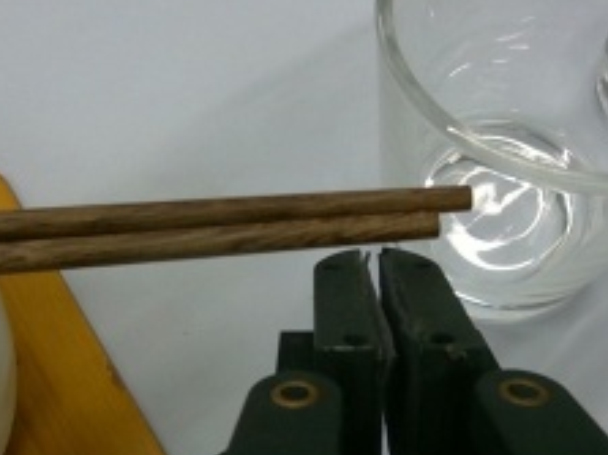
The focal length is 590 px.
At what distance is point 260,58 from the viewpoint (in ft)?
0.711

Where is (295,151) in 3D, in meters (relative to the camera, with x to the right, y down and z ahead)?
(-0.002, -0.025, 0.197)

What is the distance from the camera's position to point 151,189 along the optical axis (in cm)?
19.5

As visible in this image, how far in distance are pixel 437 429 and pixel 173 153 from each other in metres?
0.148

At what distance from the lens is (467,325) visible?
0.266 ft

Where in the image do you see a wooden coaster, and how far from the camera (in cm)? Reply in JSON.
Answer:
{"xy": [66, 390], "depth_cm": 16.3}

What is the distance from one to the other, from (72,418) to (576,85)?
186 millimetres

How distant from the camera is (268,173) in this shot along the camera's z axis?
0.636 feet

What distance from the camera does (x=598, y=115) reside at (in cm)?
19.2

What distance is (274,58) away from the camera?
216 mm

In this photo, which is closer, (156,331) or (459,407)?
(459,407)

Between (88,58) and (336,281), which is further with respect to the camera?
(88,58)

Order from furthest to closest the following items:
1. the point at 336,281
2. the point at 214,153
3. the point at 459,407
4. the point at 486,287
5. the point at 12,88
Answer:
the point at 12,88 → the point at 214,153 → the point at 486,287 → the point at 336,281 → the point at 459,407

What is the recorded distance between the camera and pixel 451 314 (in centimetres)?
8.4

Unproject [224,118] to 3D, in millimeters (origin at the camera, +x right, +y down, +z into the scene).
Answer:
(-27, -37, 206)

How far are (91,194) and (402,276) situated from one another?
0.132 m

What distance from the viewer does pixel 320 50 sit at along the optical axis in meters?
0.216

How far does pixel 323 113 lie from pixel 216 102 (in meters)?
0.037
